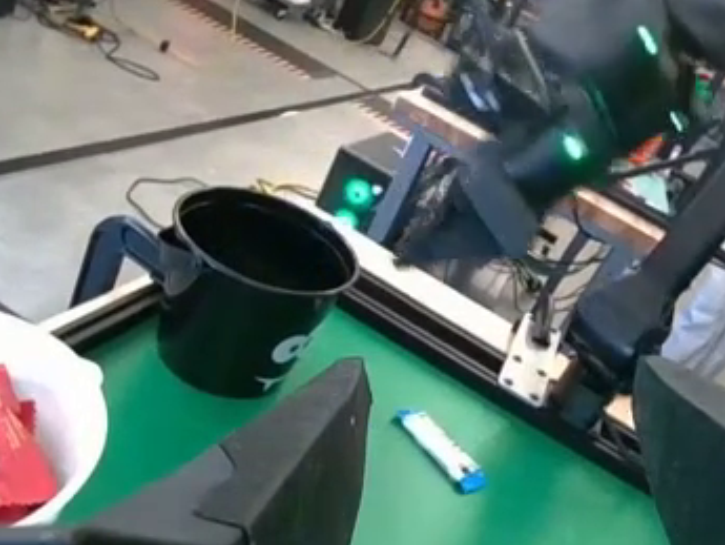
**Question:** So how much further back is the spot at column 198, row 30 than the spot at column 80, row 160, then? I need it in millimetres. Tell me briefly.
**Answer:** Close to 1961mm.

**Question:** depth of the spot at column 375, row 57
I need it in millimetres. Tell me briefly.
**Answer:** Depth: 5400mm.

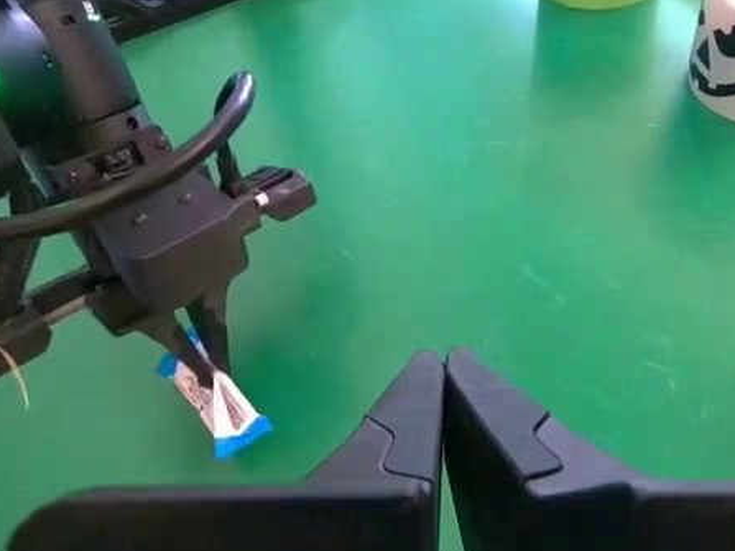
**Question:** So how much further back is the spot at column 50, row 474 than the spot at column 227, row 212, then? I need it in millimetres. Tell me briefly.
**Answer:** Close to 99mm.

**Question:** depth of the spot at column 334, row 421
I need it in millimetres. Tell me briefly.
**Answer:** Depth: 306mm.

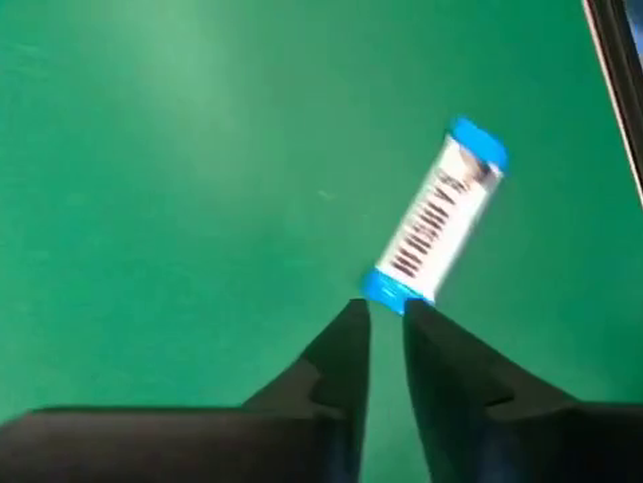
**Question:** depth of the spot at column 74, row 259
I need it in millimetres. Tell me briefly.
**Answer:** Depth: 186mm.

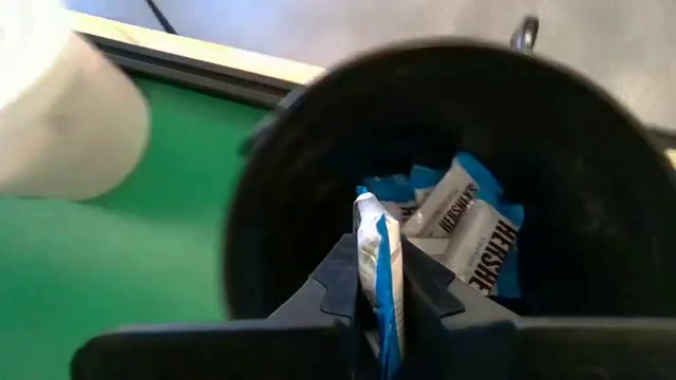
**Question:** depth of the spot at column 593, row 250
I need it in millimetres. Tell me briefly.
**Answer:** Depth: 133mm.

